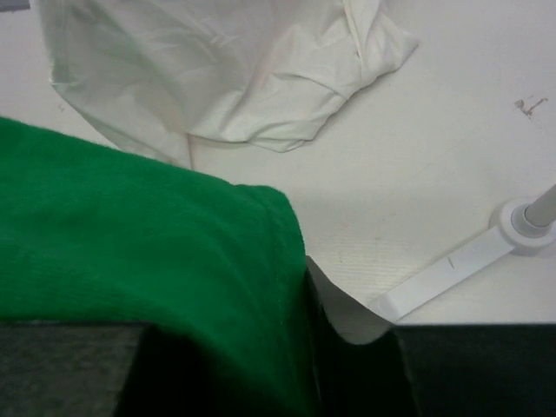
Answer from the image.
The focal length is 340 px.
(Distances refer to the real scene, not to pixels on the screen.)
Q1. How far do you reckon the spot at pixel (x=338, y=168) is from the spot at pixel (x=461, y=124)? No need to be exact. Answer in a sentence.
A1. The straight-line distance between the spot at pixel (x=338, y=168) and the spot at pixel (x=461, y=124) is 6 inches.

Q2. Which is closest to the camera between the spot at pixel (x=287, y=150) and the spot at pixel (x=152, y=30)? Answer in a sentence.
A2. Between the spot at pixel (x=152, y=30) and the spot at pixel (x=287, y=150), the nearer to the camera turns out to be the spot at pixel (x=152, y=30).

Q3. Depth of the spot at pixel (x=453, y=208) from the viewer? No need to be exact. Answer in a sentence.
A3. The range from the camera to the spot at pixel (x=453, y=208) is 15 inches.

